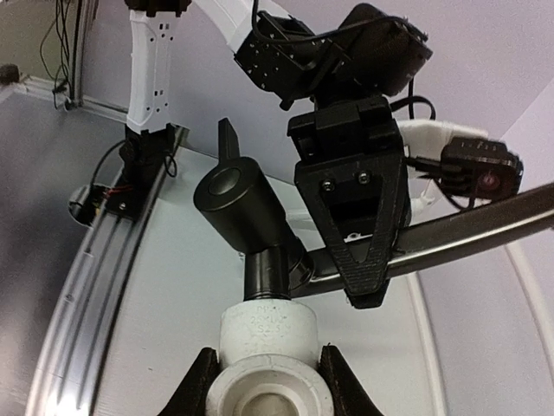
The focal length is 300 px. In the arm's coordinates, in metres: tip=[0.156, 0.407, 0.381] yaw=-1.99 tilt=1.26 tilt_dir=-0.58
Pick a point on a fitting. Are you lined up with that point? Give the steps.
Fitting: at (267, 347)
Going straight down, the gripper lands at: (277, 357)
Gap right in the image ~ -0.008 m
Gap up in the image ~ 0.001 m
Image right, in the arm's axes = (cos(yaw), sin(yaw)) = (cos(-1.99), sin(-1.99)) = (-0.407, -0.913)
Image up, in the arm's axes = (-sin(yaw), cos(yaw)) = (0.913, -0.407)
Move = gap right * image right + gap up * image up = -0.008 * (-0.407, -0.913) + 0.001 * (0.913, -0.407) = (0.004, 0.007) m
Target = tip + move = (0.156, 0.407) + (0.004, 0.007) = (0.160, 0.414) m
Distance to move = sqrt(0.004**2 + 0.007**2) = 0.008 m
Lined up (within 0.02 m)? 0.008 < 0.02, so yes
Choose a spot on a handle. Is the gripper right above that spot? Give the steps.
Handle: at (486, 227)
Going straight down, the gripper lands at: (277, 357)
Gap right in the image ~ 0.091 m
Gap up in the image ~ 0.049 m
Image right, in the arm's axes = (cos(yaw), sin(yaw)) = (cos(-1.99), sin(-1.99)) = (-0.407, -0.913)
Image up, in the arm's axes = (-sin(yaw), cos(yaw)) = (0.913, -0.407)
Move = gap right * image right + gap up * image up = 0.091 * (-0.407, -0.913) + 0.049 * (0.913, -0.407) = (0.008, -0.103) m
Target = tip + move = (0.156, 0.407) + (0.008, -0.103) = (0.164, 0.304) m
Distance to move = sqrt(0.008**2 + (-0.103)**2) = 0.103 m
Lined up (within 0.02 m)? 0.103 >= 0.02, so no
